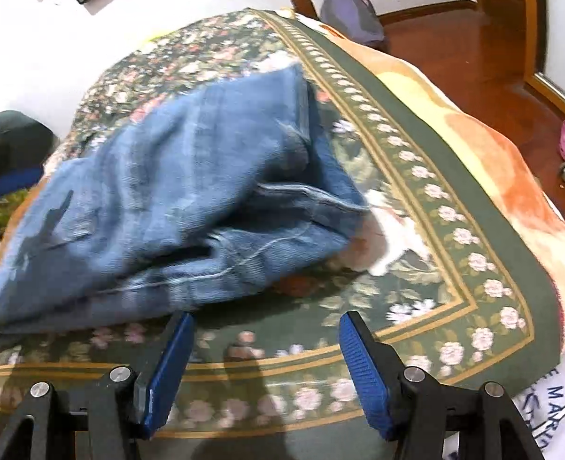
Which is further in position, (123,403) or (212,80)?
(212,80)

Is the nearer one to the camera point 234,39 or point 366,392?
point 366,392

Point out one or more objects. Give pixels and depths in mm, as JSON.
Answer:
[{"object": "dark green floral blanket", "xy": [437, 236], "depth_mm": 156}]

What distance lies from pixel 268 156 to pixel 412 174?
0.10 metres

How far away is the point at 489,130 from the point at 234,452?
1.014 feet

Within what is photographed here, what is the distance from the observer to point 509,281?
12.3 cm

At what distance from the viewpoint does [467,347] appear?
0.11m

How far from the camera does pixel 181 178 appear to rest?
0.510 feet

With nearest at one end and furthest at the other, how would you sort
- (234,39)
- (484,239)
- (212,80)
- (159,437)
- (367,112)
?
(159,437), (484,239), (367,112), (212,80), (234,39)

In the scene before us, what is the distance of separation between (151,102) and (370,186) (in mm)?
377

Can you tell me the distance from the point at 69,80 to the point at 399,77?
5.870 ft

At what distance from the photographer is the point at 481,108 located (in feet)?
2.78

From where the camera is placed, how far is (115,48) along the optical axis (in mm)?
1179

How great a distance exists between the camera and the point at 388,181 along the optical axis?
0.617 feet

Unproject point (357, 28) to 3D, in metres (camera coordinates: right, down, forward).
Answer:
(0.393, -1.017, 1.176)

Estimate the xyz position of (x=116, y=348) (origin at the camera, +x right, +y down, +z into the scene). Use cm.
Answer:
(-9.4, 6.7, 13.5)

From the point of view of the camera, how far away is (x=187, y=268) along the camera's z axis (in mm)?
138

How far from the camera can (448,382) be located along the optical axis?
0.11m
